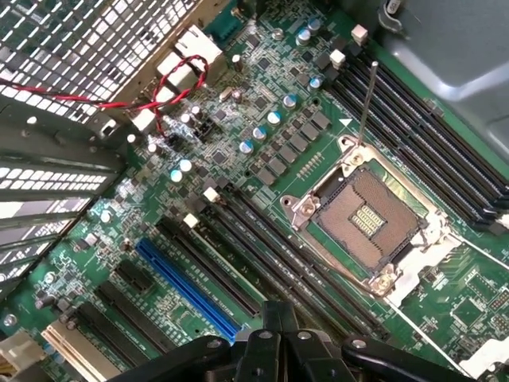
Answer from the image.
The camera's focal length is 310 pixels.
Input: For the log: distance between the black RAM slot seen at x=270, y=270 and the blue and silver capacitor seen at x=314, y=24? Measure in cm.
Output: The distance is about 16.4 cm.
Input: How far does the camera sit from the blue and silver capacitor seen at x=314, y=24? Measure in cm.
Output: 20.1 cm, roughly.
